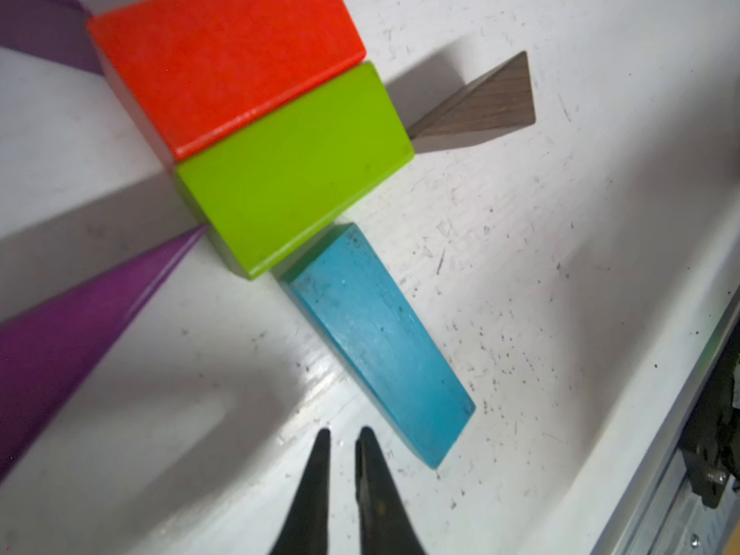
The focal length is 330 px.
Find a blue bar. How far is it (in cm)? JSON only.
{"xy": [378, 341], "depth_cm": 11.4}
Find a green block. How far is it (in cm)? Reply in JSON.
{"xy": [293, 174], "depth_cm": 8.2}
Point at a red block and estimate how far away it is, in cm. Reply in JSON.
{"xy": [228, 58], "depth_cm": 7.5}
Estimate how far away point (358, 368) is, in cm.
11.0
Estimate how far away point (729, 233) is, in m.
0.299
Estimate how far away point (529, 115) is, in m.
0.124
